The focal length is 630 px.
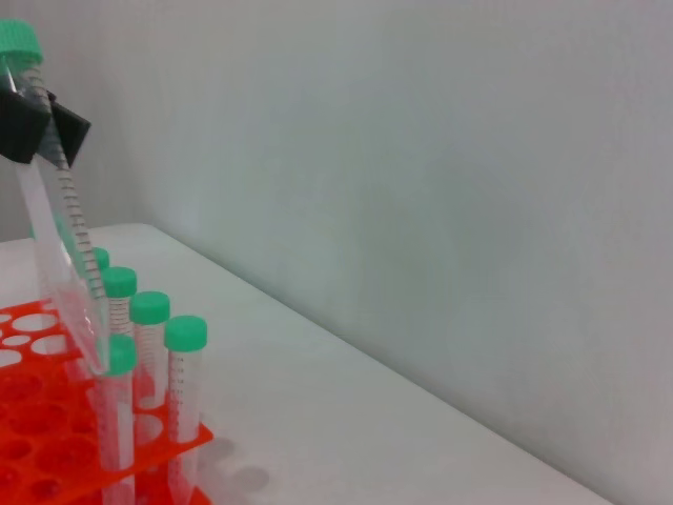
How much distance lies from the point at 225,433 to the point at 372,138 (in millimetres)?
231

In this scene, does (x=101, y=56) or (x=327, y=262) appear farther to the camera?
(x=101, y=56)

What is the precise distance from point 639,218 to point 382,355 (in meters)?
0.23

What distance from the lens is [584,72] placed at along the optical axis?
0.35 meters

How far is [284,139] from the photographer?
54.5cm

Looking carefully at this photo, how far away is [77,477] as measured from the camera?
293mm

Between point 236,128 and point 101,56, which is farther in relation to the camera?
point 101,56

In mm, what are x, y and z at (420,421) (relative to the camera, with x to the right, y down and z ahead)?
(51, 112, 425)

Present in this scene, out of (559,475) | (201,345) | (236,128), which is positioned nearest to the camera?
(201,345)

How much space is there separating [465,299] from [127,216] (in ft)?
1.66

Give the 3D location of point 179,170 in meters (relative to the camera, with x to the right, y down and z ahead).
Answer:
(-0.176, -0.089, 0.682)

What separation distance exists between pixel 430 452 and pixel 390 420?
38 mm

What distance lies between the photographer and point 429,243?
44.9 cm

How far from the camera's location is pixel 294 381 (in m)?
0.45

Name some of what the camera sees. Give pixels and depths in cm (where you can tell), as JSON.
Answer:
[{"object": "rack", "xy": [159, 447], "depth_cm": 31.4}, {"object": "held tube", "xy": [62, 237]}]

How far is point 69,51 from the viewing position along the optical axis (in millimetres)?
828

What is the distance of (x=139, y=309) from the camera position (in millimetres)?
324

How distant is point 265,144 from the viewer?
566 mm
